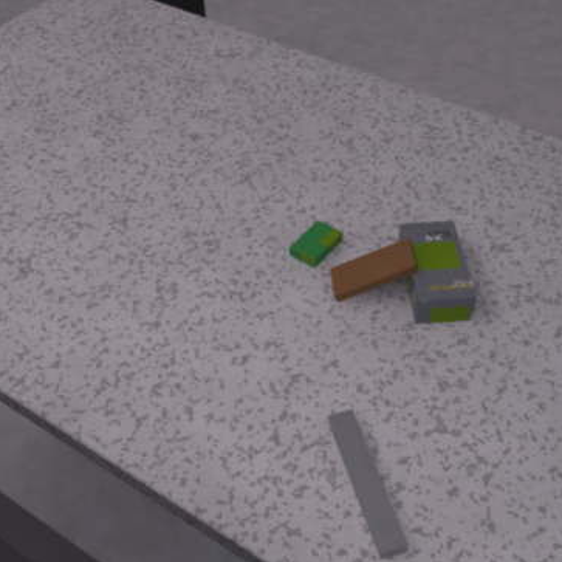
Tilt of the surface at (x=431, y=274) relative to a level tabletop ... 0 degrees
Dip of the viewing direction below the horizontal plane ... 46 degrees
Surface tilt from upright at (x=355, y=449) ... 90 degrees
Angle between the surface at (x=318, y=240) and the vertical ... 89 degrees
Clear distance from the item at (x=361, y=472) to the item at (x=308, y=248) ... 0.216 metres
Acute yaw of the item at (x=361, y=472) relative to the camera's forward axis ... 14 degrees
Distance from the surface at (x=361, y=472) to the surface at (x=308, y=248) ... 0.308 metres
